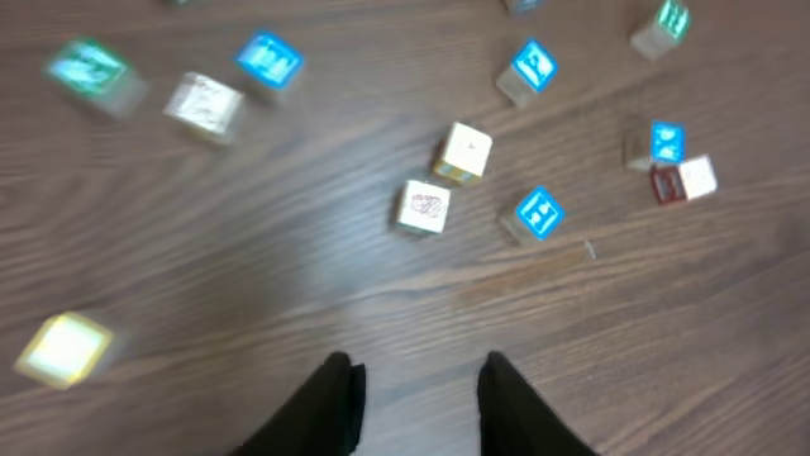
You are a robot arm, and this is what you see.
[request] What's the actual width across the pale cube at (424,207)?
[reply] about 1.4 inches
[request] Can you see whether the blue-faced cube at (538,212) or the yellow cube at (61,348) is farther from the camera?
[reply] the blue-faced cube
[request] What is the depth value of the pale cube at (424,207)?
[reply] about 11.0 inches
